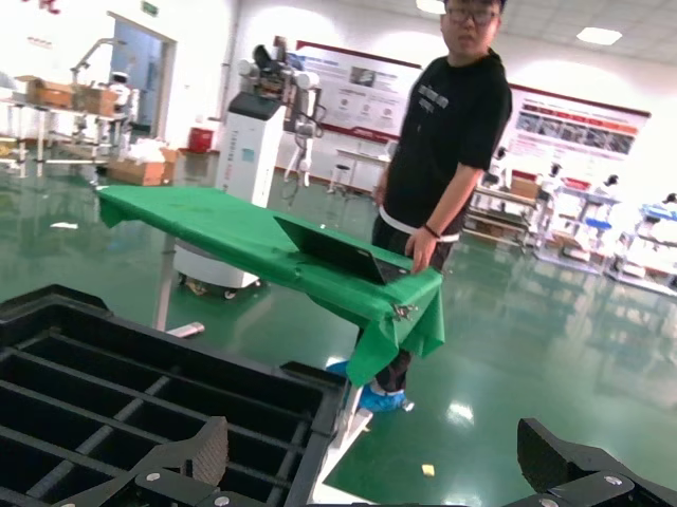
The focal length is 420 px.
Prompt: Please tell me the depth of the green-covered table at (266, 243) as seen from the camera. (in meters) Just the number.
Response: 1.31

